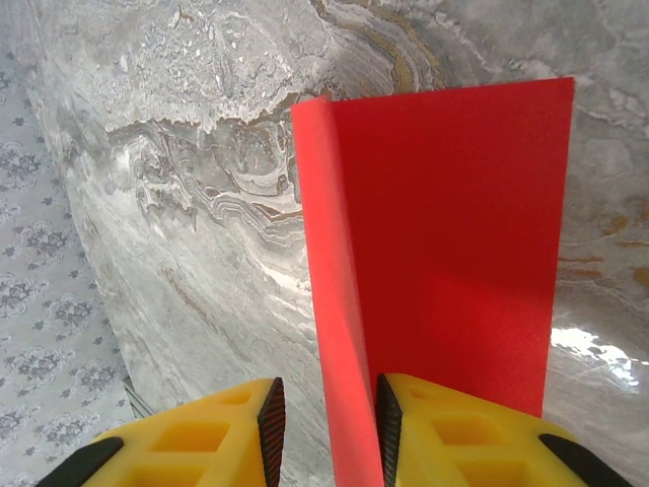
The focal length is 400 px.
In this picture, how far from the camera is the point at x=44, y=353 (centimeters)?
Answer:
The camera is 58.6 cm from the point at x=44, y=353.
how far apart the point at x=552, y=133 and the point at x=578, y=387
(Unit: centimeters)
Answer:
I get 6.5 cm.
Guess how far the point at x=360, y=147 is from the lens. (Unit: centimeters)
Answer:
Approximately 11.5 cm.
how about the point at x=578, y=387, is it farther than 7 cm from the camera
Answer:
yes
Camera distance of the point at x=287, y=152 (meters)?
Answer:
It's roughly 0.159 m from the lens.
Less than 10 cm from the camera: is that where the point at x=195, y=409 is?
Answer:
yes
